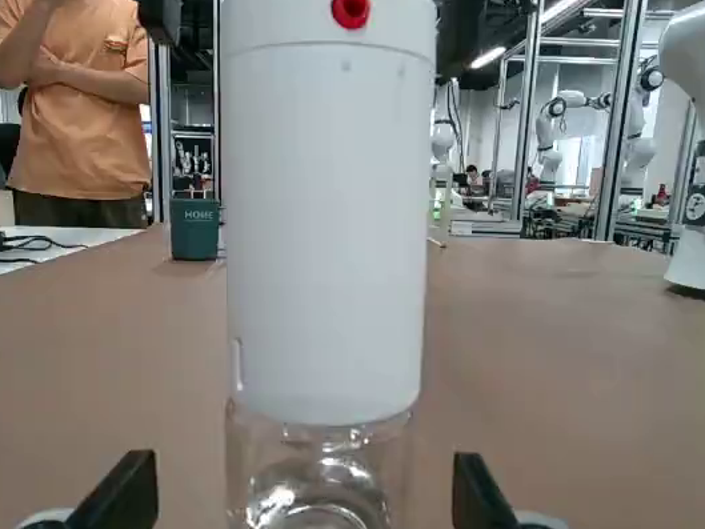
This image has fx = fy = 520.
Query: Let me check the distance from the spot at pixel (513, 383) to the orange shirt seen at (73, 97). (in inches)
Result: 61.8 in
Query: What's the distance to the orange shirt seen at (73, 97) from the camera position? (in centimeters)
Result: 150.0 cm
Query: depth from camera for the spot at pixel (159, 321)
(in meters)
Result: 0.489 m
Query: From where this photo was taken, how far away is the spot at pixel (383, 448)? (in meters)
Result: 0.151 m
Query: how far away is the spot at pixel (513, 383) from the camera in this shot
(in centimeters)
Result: 37.5 cm
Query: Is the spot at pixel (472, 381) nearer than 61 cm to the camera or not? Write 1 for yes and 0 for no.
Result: 1
